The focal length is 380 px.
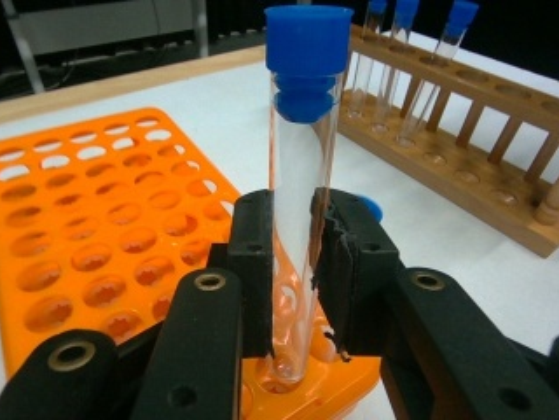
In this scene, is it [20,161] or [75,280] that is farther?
[20,161]

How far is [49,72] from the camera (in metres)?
1.811

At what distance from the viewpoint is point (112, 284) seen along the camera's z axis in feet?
0.539

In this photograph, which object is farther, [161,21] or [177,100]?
[161,21]

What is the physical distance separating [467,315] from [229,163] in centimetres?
27.2

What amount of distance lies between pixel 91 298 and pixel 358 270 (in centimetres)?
13.0

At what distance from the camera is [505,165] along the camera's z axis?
1.050ft

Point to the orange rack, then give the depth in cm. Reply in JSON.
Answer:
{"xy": [81, 217], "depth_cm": 19.2}

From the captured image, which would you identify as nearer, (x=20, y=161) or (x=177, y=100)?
(x=20, y=161)

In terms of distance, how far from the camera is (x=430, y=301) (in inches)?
2.68

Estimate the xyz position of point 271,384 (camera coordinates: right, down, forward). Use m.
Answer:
(-0.003, 0.063, 0.136)

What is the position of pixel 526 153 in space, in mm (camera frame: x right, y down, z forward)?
(229, -53, 361)

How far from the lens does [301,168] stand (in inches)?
2.78

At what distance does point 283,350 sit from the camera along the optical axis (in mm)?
98

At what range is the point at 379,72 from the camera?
494 millimetres

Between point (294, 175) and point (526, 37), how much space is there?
3.585ft

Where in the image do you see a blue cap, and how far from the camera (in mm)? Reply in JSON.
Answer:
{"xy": [308, 53], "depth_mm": 58}

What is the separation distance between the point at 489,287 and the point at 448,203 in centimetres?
8.0

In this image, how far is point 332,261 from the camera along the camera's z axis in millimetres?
86
